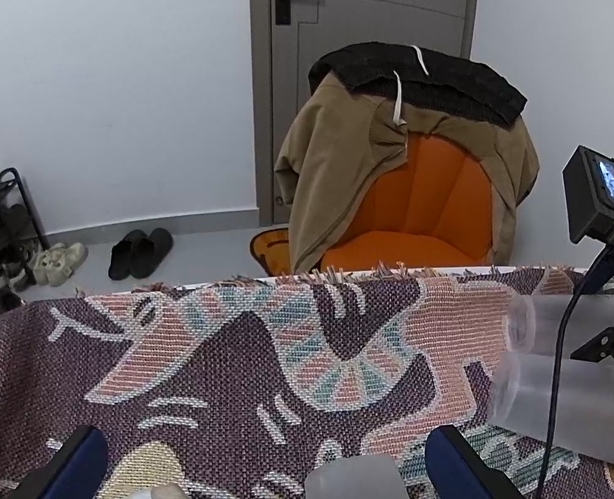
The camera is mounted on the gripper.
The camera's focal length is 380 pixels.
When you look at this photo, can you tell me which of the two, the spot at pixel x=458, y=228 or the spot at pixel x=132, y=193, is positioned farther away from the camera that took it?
the spot at pixel x=132, y=193
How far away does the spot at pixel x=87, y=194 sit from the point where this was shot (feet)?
about 5 ft
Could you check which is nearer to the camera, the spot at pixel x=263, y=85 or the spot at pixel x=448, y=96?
the spot at pixel x=448, y=96
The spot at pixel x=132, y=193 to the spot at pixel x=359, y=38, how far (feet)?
about 4 ft
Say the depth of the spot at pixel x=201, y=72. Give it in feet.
about 4 ft
